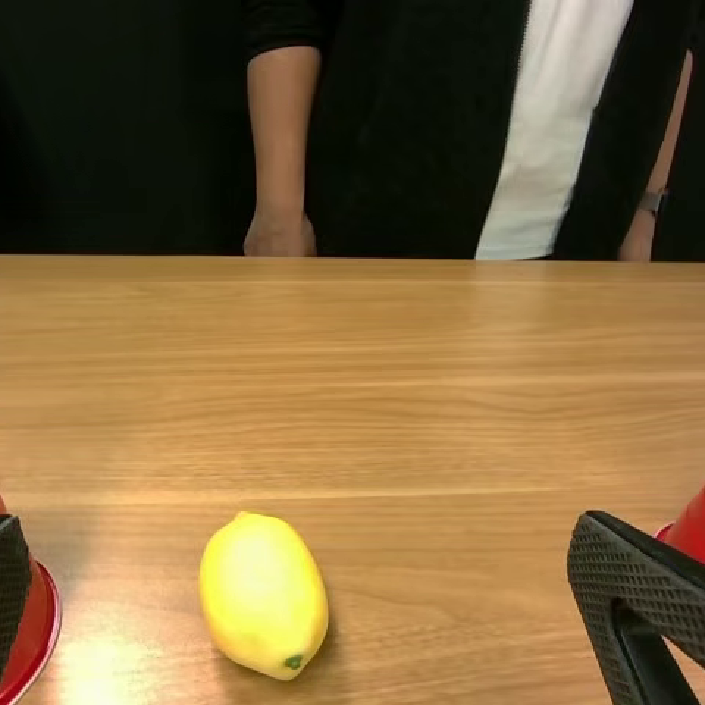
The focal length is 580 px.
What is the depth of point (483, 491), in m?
0.322
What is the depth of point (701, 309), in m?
0.546
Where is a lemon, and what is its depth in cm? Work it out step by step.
Pixel: (263, 598)
Edge pixels: (264, 516), (264, 673)
Apparent size = 673 − 516 = 157 px
True size ≈ 5.8 cm
Distance from the camera = focal length × true size / apparent size = 580 × 5.8 / 157 = 21.4 cm
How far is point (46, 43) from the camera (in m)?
0.577
